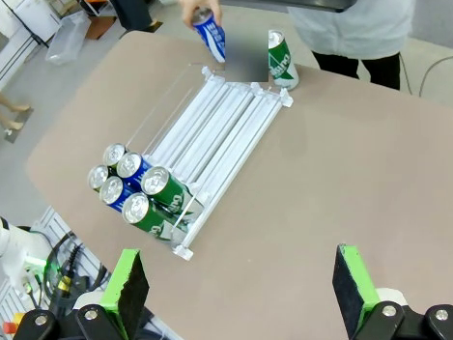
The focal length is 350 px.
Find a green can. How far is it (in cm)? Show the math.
Pixel: (141, 212)
Edge pixels: (145, 231), (162, 209)
Span in the image = sqrt((162 - 145)^2 + (231 - 209)^2) = 28 px
Real span: about 4.6 cm
Distance from the camera = focal length * real span / span in the image = 350 * 4.6 / 28 = 57.5 cm
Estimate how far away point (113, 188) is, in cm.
57.2
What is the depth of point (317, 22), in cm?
86.9
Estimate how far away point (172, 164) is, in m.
0.733
